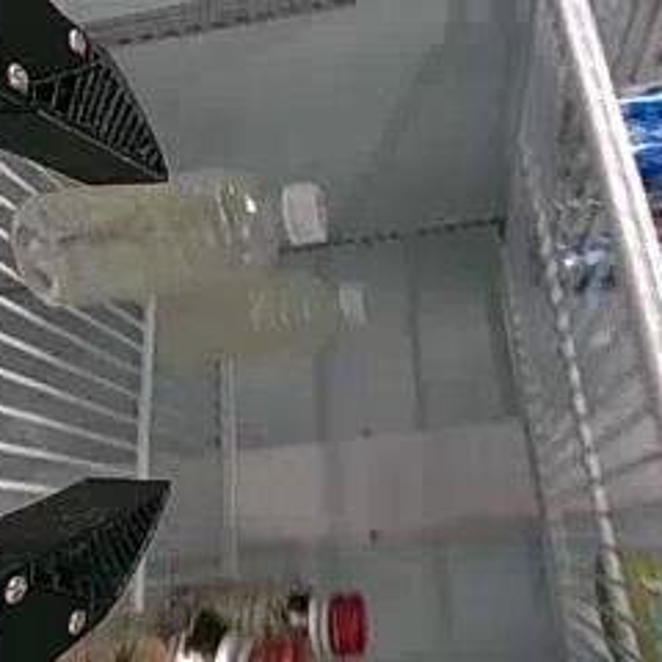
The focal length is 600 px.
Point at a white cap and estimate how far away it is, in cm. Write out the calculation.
Location: (304, 199)
Edge pixels: (304, 183), (304, 244)
Size in pixels = 244 - 183 = 61 px
Actual size: about 3.0 cm
Distance from the camera = focal length * actual size / size in pixels = 600 * 3.0 / 61 = 29.5 cm
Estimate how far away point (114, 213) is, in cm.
29.1
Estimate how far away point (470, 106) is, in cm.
42.6
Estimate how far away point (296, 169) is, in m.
0.480
